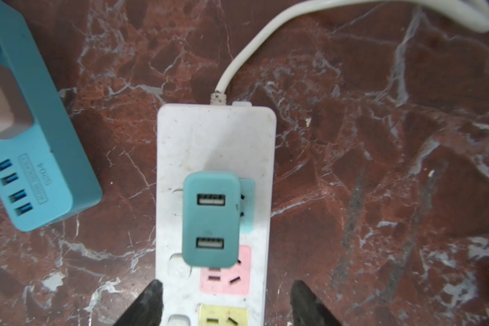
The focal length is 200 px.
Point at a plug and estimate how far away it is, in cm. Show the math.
Position in the image: (210, 218)
Edge pixels: (211, 267), (212, 171)
Size in pixels = √((212 - 211)² + (267 - 171)²) = 96 px
Actual size ≈ 4.0 cm
Distance = focal length · actual size / size in pixels = 200 · 4.0 / 96 = 8.3 cm
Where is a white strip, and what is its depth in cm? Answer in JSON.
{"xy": [215, 136], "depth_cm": 12.9}
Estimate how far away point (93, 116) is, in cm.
16.3
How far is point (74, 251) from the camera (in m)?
0.173
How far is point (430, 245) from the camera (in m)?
0.158
